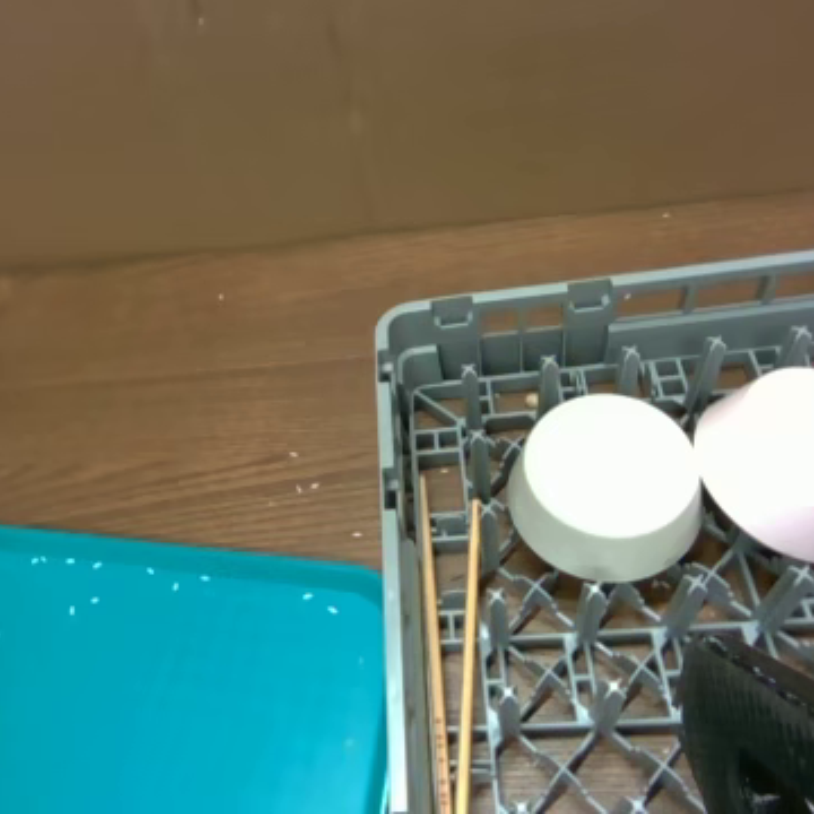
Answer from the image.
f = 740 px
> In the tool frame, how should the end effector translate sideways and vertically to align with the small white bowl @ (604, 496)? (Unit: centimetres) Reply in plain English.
It's 15.3 cm right and 15.2 cm down.
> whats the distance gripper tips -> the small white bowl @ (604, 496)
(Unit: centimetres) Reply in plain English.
36.2 cm from the fingertips.
